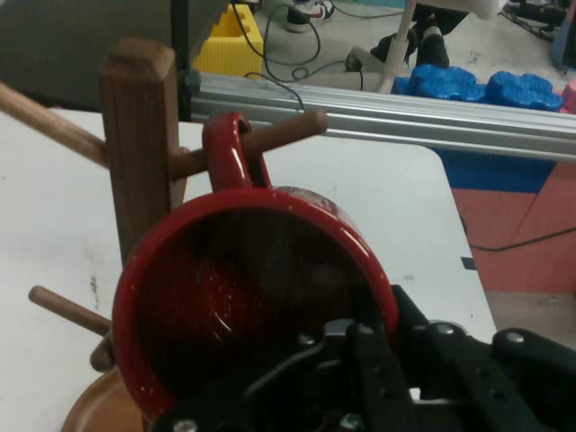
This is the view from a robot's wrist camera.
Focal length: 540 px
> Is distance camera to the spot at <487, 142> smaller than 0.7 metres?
No.
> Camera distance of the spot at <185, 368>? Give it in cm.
19.5 centimetres from the camera.
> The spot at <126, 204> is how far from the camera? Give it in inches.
Roughly 8.5 inches.
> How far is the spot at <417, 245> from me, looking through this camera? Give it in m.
The spot at <417, 245> sits about 0.595 metres away.
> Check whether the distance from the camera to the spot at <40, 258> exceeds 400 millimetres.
Yes.
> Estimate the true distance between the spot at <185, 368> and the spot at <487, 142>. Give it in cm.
~82.9 centimetres
